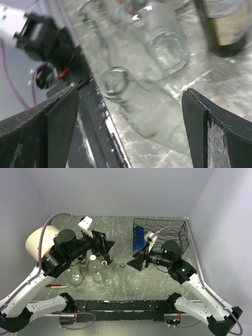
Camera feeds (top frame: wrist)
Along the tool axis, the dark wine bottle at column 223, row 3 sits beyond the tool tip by 0.171 m.
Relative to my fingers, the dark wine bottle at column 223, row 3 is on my right.
